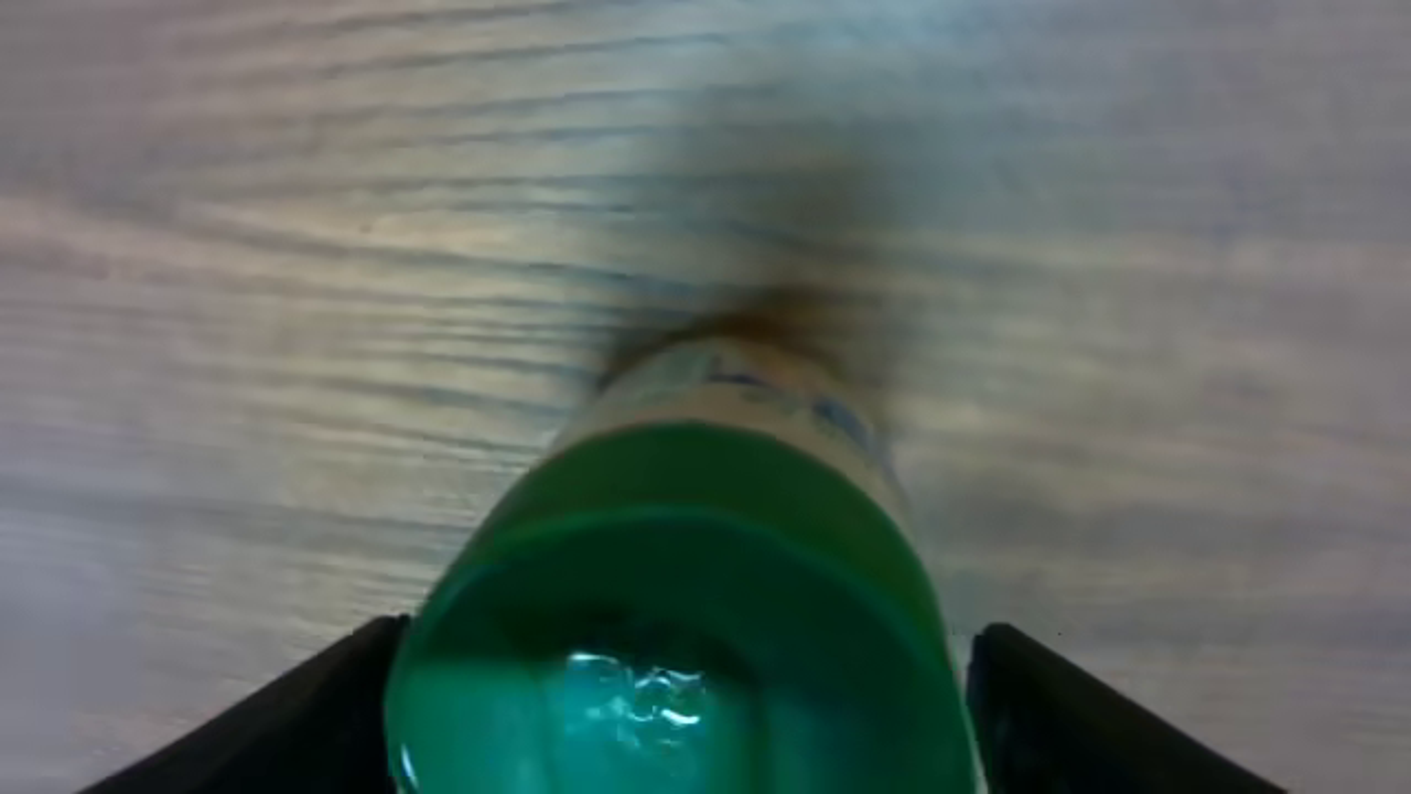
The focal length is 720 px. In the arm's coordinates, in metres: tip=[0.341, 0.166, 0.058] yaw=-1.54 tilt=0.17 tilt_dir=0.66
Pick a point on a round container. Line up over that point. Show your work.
Round container: pixel (677, 636)
Where the gripper would land: (697, 656)
Offset right in the image ~ 0.001 m
Offset up in the image ~ 0.018 m
Image right, in the arm's axes = (cos(yaw), sin(yaw)) = (cos(-1.54), sin(-1.54)) = (0.031, -1.000)
Image up, in the arm's axes = (-sin(yaw), cos(yaw)) = (1.000, 0.031)
Move = offset right * image right + offset up * image up = 0.001 * (0.031, -1.000) + 0.018 * (1.000, 0.031) = (0.018, 0.000) m
Goal = tip + move = (0.341, 0.166) + (0.018, 0.000) = (0.359, 0.166) m
Distance to move = sqrt(0.018**2 + 0.000**2) = 0.018 m
Lined up before moving (within 0.02 m)? 0.018 < 0.02, so yes
